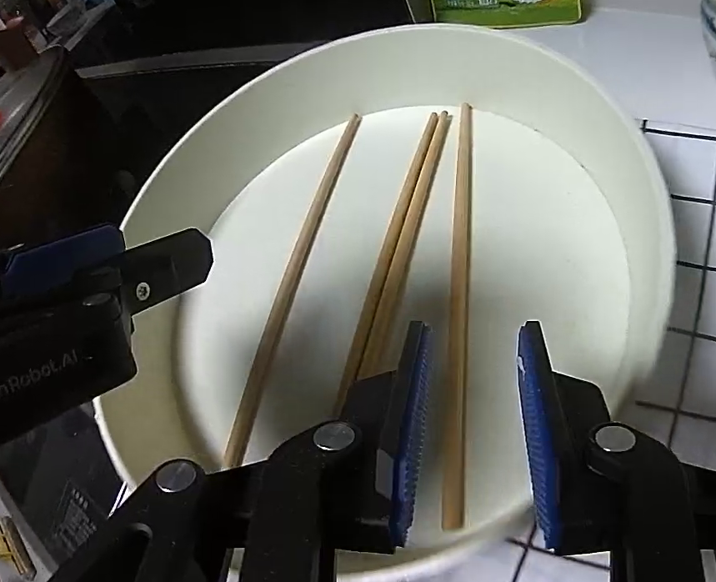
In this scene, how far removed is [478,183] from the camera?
0.889 ft

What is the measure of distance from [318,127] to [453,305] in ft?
0.551

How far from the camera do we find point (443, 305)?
0.246 m

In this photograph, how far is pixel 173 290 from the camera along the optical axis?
160 millimetres

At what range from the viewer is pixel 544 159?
260 mm

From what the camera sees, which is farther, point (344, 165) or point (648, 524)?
point (344, 165)

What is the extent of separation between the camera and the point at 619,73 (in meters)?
0.302

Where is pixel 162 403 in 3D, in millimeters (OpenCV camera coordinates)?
(-113, 66, 275)

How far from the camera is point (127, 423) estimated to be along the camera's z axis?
23.8 cm

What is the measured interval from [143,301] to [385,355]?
131 millimetres

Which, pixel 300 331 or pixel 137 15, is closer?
pixel 300 331

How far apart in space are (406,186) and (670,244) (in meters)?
0.162

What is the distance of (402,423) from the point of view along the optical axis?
0.287 ft

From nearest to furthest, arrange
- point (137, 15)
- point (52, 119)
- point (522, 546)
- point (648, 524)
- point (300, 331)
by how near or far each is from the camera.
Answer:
point (648, 524) < point (522, 546) < point (300, 331) < point (52, 119) < point (137, 15)

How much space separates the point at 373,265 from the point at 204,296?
4.50 inches

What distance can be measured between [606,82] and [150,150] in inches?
14.78

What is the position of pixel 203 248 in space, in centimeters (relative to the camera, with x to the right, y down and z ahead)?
(-5.3, -1.3, 17.0)

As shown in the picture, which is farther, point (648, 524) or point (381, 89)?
point (381, 89)

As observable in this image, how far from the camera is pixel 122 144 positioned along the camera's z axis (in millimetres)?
387

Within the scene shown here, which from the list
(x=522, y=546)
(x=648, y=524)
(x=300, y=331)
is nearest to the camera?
(x=648, y=524)

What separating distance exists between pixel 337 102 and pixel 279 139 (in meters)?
0.047

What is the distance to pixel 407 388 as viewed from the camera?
95mm

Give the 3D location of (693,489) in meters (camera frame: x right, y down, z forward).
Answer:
(0.050, 0.033, 0.063)
